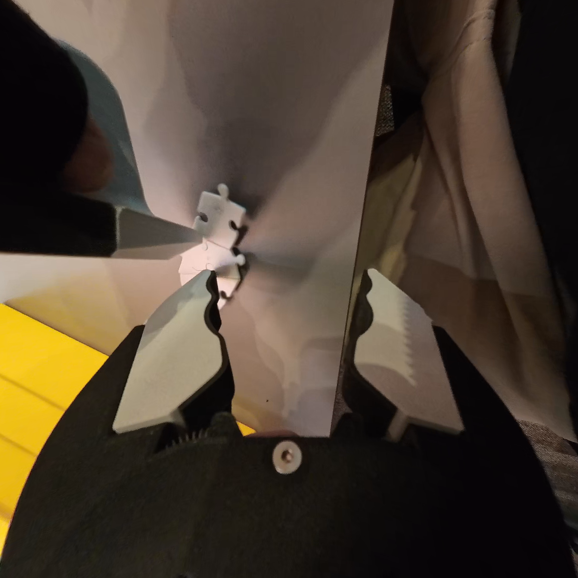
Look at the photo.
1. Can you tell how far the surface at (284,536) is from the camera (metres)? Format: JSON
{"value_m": 0.040}
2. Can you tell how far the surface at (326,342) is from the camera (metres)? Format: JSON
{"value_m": 0.144}
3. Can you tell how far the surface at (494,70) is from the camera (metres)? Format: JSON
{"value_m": 0.090}
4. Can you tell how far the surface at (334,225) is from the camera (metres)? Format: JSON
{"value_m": 0.115}
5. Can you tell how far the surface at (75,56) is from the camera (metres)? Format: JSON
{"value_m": 0.066}
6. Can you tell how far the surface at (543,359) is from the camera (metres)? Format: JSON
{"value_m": 0.118}
